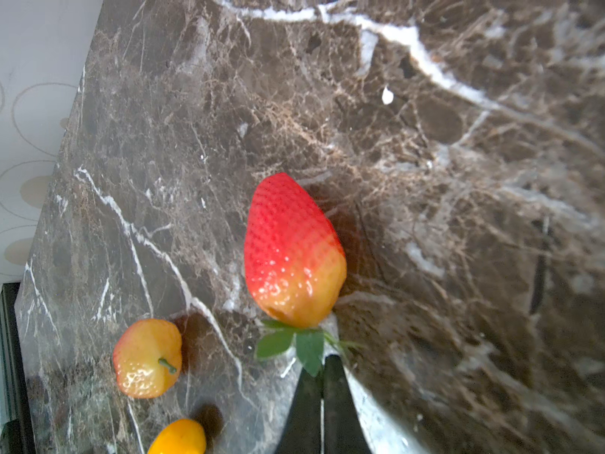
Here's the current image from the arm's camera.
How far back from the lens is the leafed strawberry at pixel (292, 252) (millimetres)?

about 89 mm

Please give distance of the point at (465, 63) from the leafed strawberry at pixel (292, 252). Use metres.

about 0.086 m

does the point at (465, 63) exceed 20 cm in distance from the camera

no

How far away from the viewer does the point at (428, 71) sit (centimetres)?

about 9.0 cm

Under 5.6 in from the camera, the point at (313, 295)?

yes

